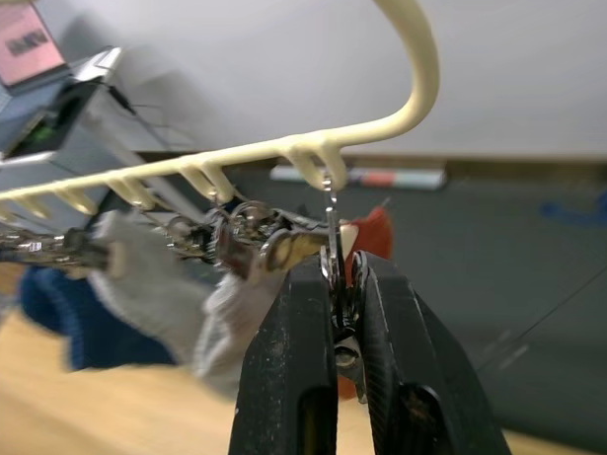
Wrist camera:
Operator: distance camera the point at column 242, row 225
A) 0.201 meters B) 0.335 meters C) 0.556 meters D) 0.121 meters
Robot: D
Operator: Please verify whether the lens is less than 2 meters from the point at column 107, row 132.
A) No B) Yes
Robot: B
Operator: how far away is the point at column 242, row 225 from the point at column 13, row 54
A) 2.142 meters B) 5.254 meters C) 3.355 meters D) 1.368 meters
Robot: D
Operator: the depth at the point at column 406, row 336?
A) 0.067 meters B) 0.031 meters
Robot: A
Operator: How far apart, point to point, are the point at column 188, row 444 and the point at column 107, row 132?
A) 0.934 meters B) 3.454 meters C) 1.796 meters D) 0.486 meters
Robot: A
